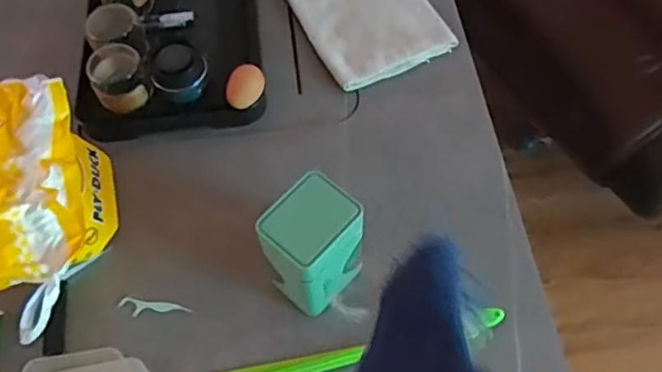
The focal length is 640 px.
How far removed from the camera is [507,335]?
27.42 inches

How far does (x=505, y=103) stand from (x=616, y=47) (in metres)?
0.35

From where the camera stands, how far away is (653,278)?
1.59 meters

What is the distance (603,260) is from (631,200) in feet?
1.28

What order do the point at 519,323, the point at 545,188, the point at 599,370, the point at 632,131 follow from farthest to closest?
the point at 545,188, the point at 599,370, the point at 632,131, the point at 519,323

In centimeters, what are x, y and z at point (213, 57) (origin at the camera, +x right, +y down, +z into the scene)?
(-15.4, -17.0, 84.3)

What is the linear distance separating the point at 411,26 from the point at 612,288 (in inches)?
40.17

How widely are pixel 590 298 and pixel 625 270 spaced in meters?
0.11

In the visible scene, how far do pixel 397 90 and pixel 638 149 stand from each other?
0.66 m

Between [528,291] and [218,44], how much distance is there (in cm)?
50.3

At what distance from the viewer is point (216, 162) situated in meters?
0.83

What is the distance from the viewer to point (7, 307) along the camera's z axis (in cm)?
71.7

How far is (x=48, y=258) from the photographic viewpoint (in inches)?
25.33

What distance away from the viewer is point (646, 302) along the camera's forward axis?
1577 millimetres

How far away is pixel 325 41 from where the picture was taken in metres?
0.90

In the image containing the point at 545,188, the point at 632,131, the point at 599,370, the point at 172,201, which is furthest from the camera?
the point at 545,188

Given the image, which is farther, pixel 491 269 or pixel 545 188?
pixel 545 188

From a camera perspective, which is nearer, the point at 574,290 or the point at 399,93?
the point at 399,93

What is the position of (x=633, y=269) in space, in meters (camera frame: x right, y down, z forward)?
(0.769, 0.213, 1.591)

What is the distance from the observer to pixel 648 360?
152.7 cm

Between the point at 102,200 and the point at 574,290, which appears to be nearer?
the point at 102,200

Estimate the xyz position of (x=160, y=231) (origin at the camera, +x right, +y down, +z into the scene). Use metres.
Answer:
(-0.203, 0.053, 0.777)

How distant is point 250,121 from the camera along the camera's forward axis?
0.85 m
